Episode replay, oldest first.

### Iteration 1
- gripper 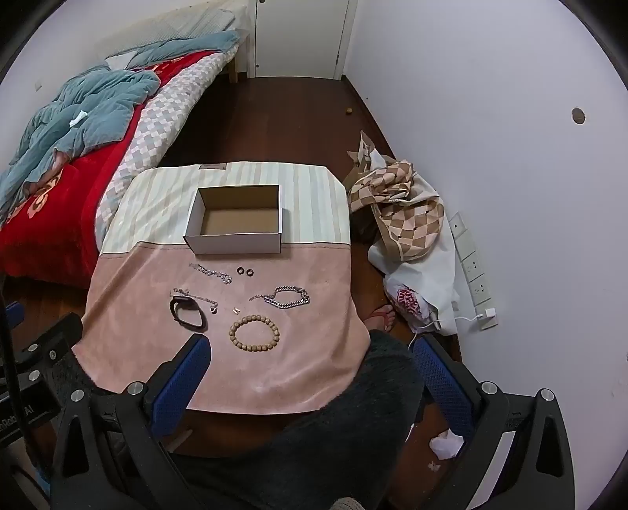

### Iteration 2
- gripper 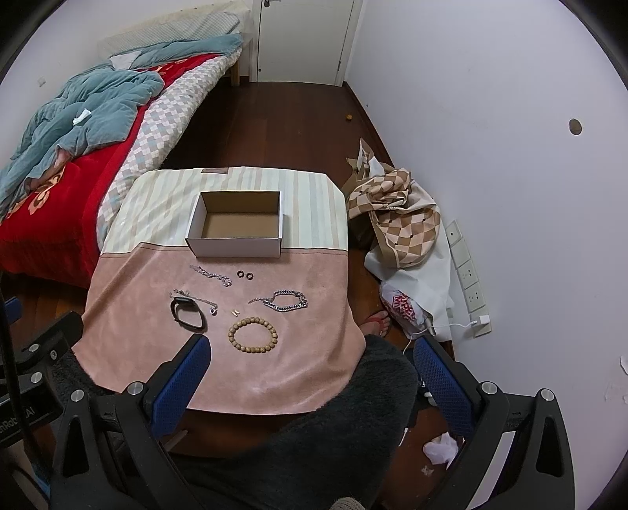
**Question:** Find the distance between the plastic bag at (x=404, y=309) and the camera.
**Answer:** 30.1 in.

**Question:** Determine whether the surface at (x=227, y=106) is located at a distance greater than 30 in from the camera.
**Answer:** Yes.


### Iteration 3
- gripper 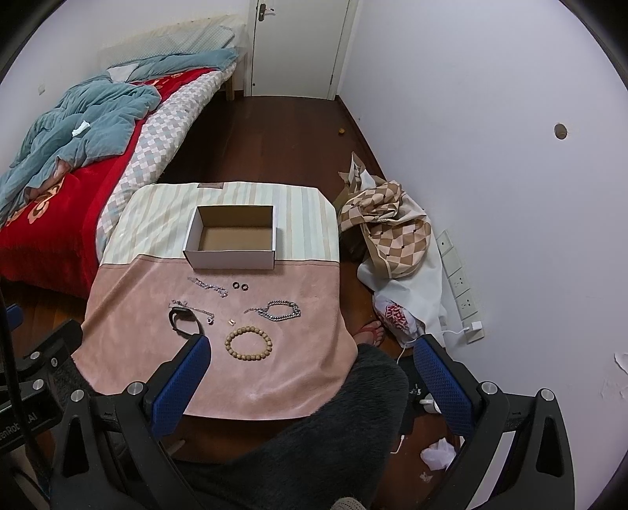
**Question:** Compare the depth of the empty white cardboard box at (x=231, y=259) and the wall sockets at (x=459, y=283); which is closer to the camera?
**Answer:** The empty white cardboard box.

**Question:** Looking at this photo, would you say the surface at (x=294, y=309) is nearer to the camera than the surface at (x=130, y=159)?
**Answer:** Yes.

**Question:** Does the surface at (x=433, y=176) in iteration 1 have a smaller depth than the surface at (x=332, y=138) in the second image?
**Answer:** Yes.

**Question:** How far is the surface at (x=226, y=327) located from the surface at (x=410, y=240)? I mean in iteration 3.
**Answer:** 28.6 in.


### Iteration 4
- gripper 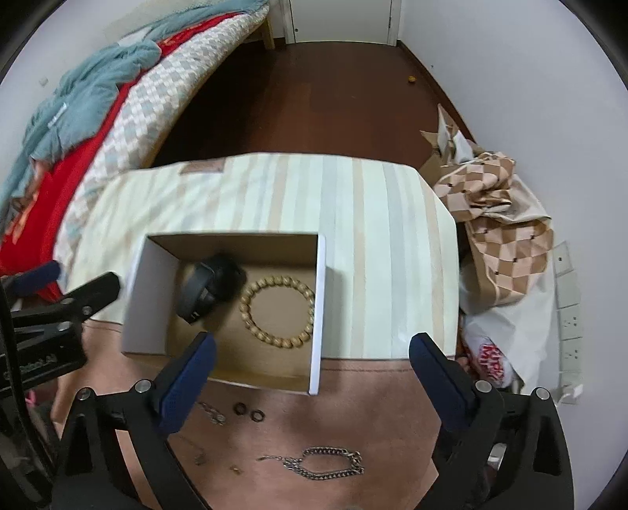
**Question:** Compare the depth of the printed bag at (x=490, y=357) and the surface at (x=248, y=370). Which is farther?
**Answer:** The printed bag at (x=490, y=357).

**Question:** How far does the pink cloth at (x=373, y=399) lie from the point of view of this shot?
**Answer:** 7.9 in.


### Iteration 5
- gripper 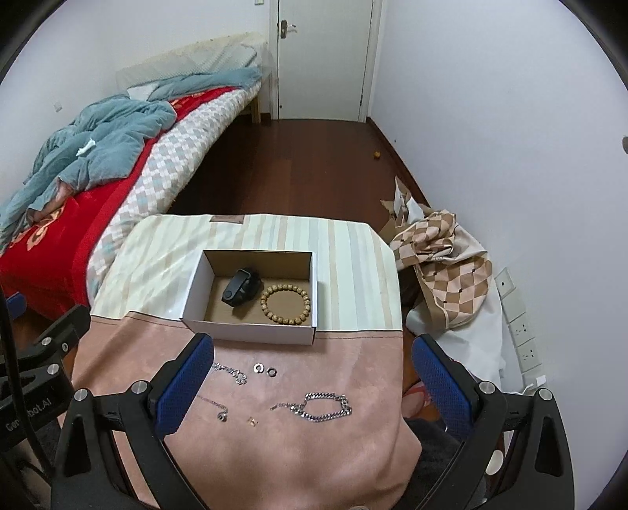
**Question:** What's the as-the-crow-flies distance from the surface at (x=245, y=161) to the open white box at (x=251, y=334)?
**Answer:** 57.9 in.


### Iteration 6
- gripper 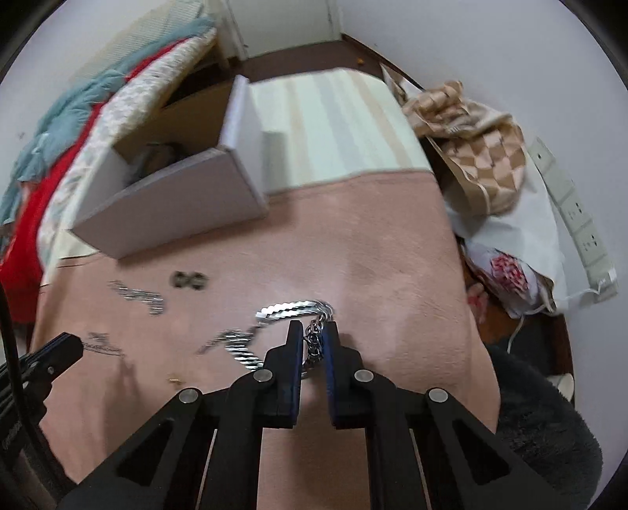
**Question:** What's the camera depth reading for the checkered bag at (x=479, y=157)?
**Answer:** 17.9 in.

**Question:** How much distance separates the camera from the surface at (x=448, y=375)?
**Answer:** 4.6 in.

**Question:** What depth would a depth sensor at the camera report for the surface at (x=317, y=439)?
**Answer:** 4.5 in.

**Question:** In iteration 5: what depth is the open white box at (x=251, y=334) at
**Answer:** 12.0 in.

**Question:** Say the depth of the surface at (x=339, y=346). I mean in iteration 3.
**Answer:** 18.2 in.

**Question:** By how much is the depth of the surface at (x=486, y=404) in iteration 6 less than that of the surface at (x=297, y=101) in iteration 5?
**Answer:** 69.1 in.

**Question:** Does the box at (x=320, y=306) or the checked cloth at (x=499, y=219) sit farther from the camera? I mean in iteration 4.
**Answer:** The checked cloth.

